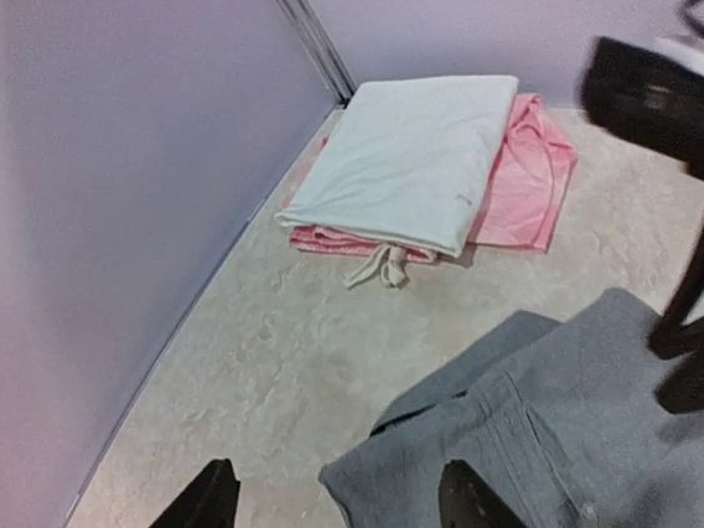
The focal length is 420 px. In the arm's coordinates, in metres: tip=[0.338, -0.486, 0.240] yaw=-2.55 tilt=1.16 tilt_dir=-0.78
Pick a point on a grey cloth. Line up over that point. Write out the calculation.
Grey cloth: pixel (619, 481)
Going straight down, the gripper lands at: (475, 522)
Gap right in the image ≈ 0.098 m
Gap up in the image ≈ 0.003 m
Image right, in the arm's axes = (cos(yaw), sin(yaw)) = (cos(-2.55), sin(-2.55)) = (-0.830, -0.558)
Image up, in the arm's axes = (-sin(yaw), cos(yaw)) = (0.558, -0.830)
Move = gap right × image right + gap up × image up = 0.098 × (-0.830, -0.558) + 0.003 × (0.558, -0.830) = (-0.080, -0.057) m
Target = tip + move = (0.338, -0.486) + (-0.080, -0.057) = (0.258, -0.543) m
Distance to move = √((-0.080)² + (-0.057)²) = 0.098 m
Lined up to begin with (within 0.02 m)? 0.098 ≥ 0.02, so no
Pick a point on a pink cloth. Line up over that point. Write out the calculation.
Pink cloth: pixel (536, 159)
Going straight down, the gripper lands at: (475, 522)
Gap right in the image ≈ 0.131 m
Gap up in the image ≈ 0.326 m
Image right, in the arm's axes = (cos(yaw), sin(yaw)) = (cos(-2.55), sin(-2.55)) = (-0.830, -0.558)
Image up, in the arm's axes = (-sin(yaw), cos(yaw)) = (0.558, -0.830)
Move = gap right × image right + gap up × image up = 0.131 × (-0.830, -0.558) + 0.326 × (0.558, -0.830) = (0.073, -0.344) m
Target = tip + move = (0.338, -0.486) + (0.073, -0.344) = (0.411, -0.830) m
Distance to move = √(0.073² + (-0.344)²) = 0.352 m
Lined up to begin with (within 0.02 m)? 0.352 ≥ 0.02, so no
